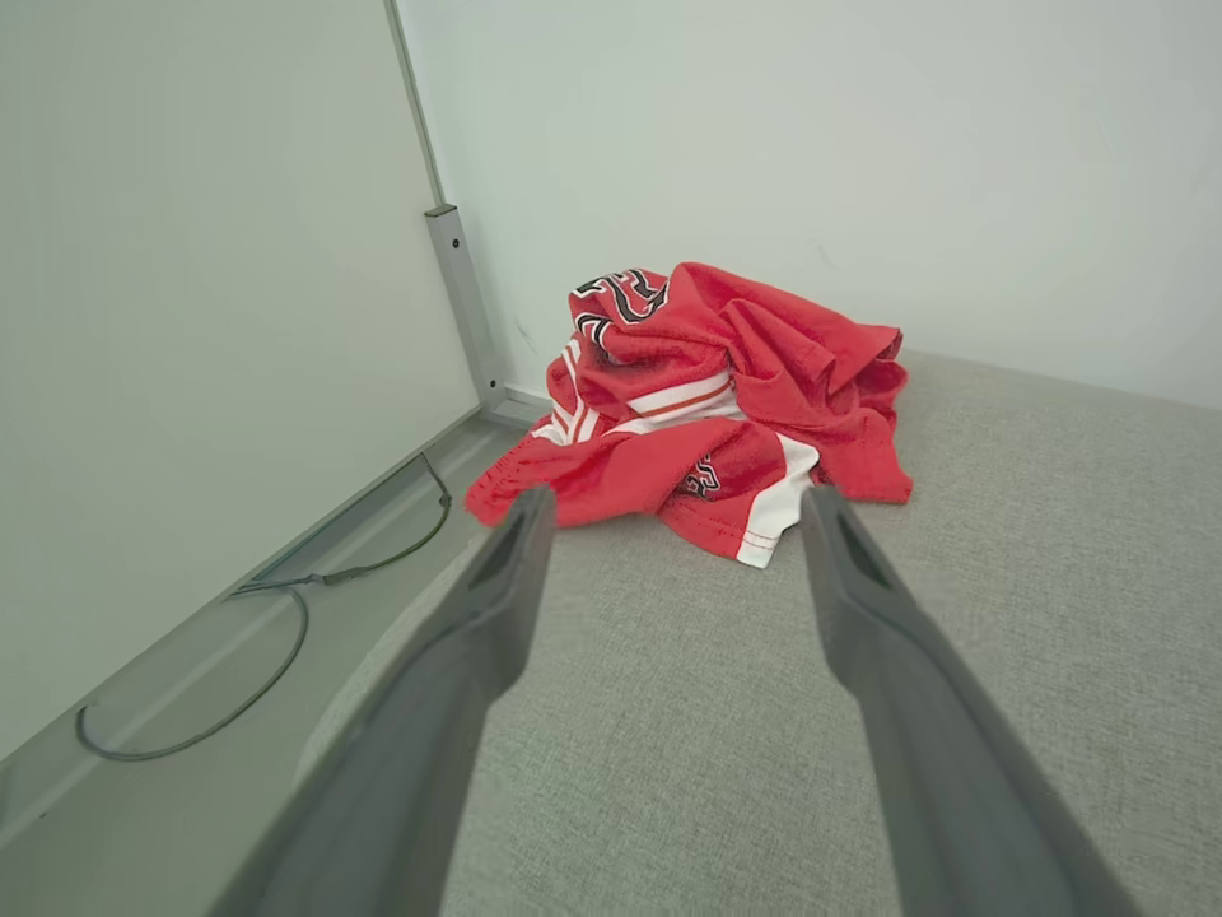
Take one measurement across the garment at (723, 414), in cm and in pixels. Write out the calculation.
Physical size: about 21.4 cm
Edges: (548, 387), (895, 442)
Size in pixels = sqrt((895 - 548)^2 + (442 - 387)^2) = 351 px
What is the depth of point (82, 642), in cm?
55.1
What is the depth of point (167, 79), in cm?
50.0
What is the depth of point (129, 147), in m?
0.491
